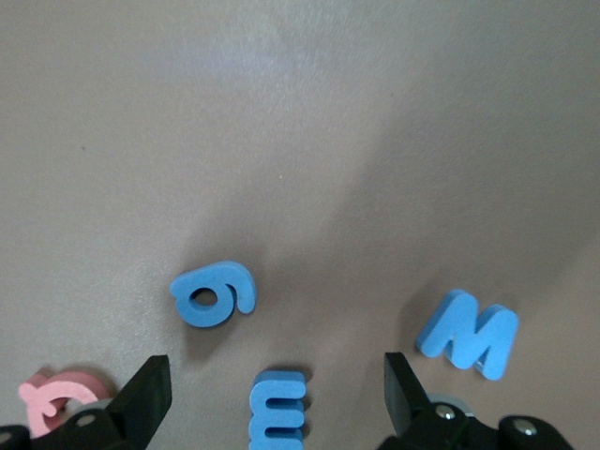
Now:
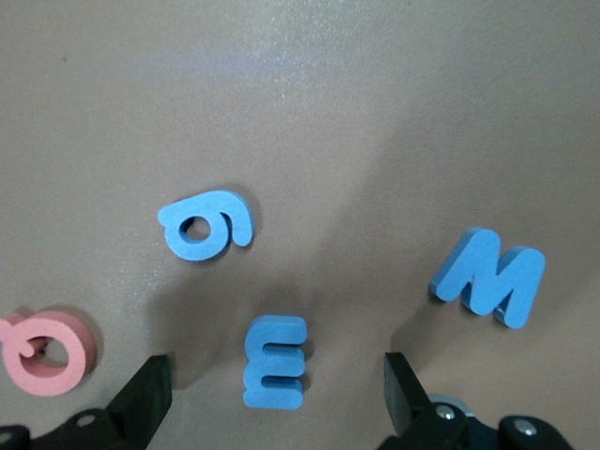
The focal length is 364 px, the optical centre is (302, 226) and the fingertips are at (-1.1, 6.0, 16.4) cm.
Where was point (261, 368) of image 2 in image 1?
[264, 420]
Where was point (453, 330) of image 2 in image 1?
[438, 380]
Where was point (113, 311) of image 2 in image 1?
[128, 371]
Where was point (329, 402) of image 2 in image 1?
[326, 447]
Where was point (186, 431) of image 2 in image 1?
out of view
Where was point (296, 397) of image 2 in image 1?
[297, 445]
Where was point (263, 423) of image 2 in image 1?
out of view
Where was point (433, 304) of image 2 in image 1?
[419, 358]
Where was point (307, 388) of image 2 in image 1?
[306, 435]
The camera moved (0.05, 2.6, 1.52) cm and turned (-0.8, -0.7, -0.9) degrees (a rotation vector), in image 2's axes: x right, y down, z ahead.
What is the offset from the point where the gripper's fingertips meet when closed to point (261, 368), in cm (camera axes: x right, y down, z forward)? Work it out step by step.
Same point in image 1: (264, 420)
Lens distortion: small
With the camera's turn undone = (264, 420) rotated by (0.8, 0.7, 0.9) degrees = (266, 413)
Shift in y = 413 − 368 = 45 px
Pixels from centre = 413 − 226 = 187 px
Depth = (focal length × move down − pixels from centre × move ahead) ÷ shift = (364 × 2.6 − 187 × 1.52) ÷ 45 = (946.4 − 284.24) ÷ 45 = 662.16 ÷ 45 = 14.7 cm
Right of the camera = (x − centre x) × depth ÷ focal length = (261 − 302) × 14.7 ÷ 364 = -1.7 cm
Down from the camera = (y − centre y) × depth ÷ focal length = (368 − 226) × 14.7 ÷ 364 = 5.7 cm
Offset = (right, down, depth) − fingertips = (-1.7, 5.7, 14.7) − (-1.1, 6.0, 16.4) = (-0.6, -0.3, -1.7) cm
Between the fingers? yes
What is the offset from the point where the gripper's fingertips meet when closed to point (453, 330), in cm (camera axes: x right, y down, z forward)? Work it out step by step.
Same point in image 1: (438, 380)
Lens distortion: small
With the camera's turn undone = (438, 380) rotated by (0.8, 0.7, 0.9) degrees = (440, 377)
Shift in y = 377 − 330 = 47 px
Pixels from centre = 377 − 226 = 151 px
Depth = (focal length × move down − pixels from centre × move ahead) ÷ shift = (364 × 2.6 − 151 × 1.52) ÷ 47 = (946.4 − 229.52) ÷ 47 = 716.88 ÷ 47 = 15.3 cm
Right of the camera = (x − centre x) × depth ÷ focal length = (453 − 302) × 15.3 ÷ 364 = 6.3 cm
Down from the camera = (y − centre y) × depth ÷ focal length = (330 − 226) × 15.3 ÷ 364 = 4.4 cm
Offset = (right, down, depth) − fingertips = (6.3, 4.4, 15.3) − (-1.1, 6.0, 16.4) = (7.4, -1.6, -1.1) cm
Between the fingers? no
